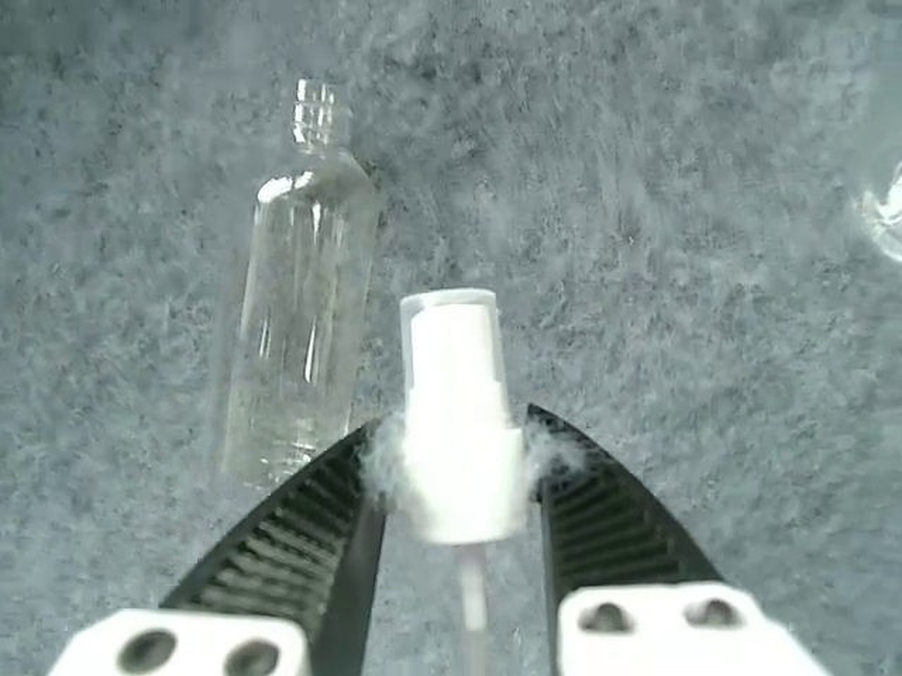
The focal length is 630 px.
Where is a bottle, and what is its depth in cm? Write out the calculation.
Pixel: (296, 299)
Edge pixels: (267, 485), (326, 85)
Span in the image = √((326 − 267)² + (485 − 85)²) = 404 px
Real span ≈ 13.2 cm
Depth = focal length × real span ÷ span in the image = 630 × 13.2 ÷ 404 = 20.6 cm
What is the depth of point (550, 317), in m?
0.196
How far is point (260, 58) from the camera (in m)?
0.196
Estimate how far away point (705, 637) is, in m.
0.070
